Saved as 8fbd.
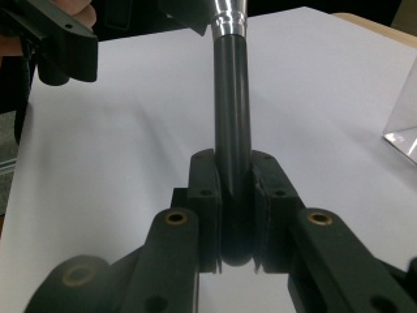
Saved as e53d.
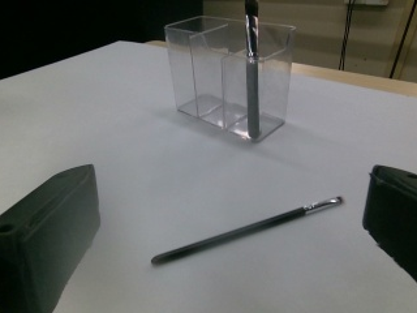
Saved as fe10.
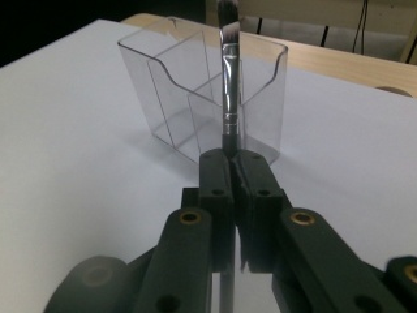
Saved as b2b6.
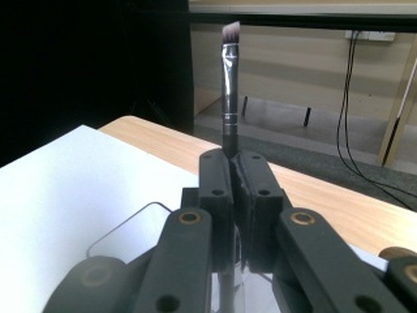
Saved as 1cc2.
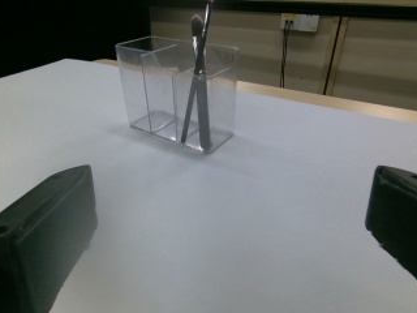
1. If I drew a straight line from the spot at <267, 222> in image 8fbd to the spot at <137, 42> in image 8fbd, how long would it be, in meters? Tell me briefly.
Estimated: 0.452 m.
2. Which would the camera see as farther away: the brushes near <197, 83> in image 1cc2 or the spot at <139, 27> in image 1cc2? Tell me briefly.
The spot at <139, 27> in image 1cc2 is further away.
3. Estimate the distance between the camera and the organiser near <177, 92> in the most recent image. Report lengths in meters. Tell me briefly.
Around 0.286 m.
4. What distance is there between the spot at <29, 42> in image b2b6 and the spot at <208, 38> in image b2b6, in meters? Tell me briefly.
About 0.924 m.
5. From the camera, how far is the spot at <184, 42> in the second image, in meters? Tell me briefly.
I'd say 0.289 m.
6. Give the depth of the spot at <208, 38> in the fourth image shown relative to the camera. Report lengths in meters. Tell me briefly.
1.491 m.
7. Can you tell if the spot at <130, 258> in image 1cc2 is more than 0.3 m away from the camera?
No
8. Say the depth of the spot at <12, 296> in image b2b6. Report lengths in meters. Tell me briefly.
0.269 m.
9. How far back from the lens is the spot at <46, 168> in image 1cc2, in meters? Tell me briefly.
0.286 m.
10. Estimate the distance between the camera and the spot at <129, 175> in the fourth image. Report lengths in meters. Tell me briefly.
0.406 m.
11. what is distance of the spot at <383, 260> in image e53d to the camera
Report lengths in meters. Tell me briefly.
Somewhere near 0.177 m.
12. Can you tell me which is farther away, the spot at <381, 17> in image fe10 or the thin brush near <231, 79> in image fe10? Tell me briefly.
Probably the spot at <381, 17> in image fe10.
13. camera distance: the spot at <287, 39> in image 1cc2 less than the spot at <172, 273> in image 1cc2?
No
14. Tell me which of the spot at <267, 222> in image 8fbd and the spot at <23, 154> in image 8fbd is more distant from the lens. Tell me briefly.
The more distant is the spot at <23, 154> in image 8fbd.
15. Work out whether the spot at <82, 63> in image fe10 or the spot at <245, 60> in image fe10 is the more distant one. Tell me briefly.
Farther: the spot at <82, 63> in image fe10
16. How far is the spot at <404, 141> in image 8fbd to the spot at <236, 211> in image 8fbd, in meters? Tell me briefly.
approx 0.217 m
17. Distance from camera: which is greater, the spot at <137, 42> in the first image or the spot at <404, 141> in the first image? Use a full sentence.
I'd go with the spot at <137, 42> in the first image.
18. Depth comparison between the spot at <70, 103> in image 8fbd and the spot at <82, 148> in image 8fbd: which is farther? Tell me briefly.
The spot at <70, 103> in image 8fbd, by depth.
